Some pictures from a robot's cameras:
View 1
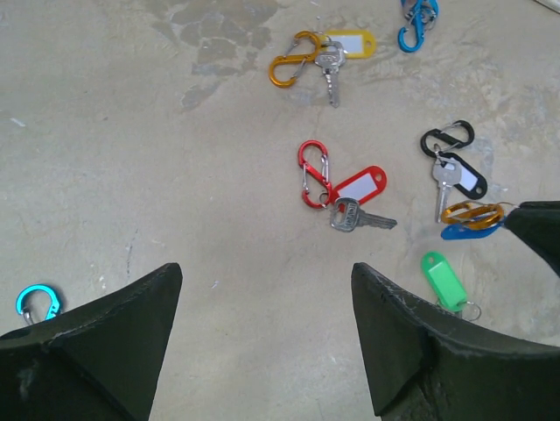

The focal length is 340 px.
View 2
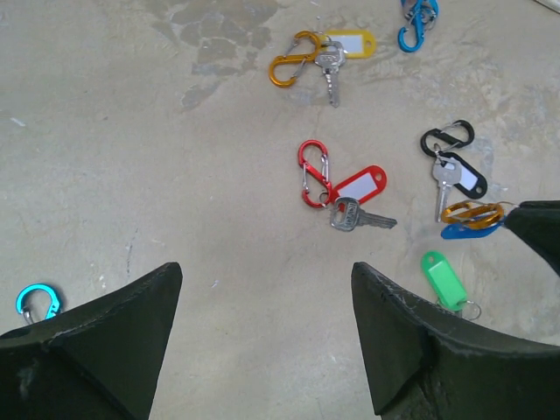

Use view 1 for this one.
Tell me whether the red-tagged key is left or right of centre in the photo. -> Right
